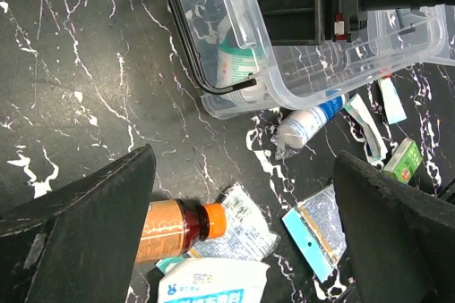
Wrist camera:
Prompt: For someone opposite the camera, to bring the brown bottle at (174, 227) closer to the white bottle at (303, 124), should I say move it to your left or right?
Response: Left.

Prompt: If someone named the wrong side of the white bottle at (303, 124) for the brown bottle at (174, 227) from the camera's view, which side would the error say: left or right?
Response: Right.

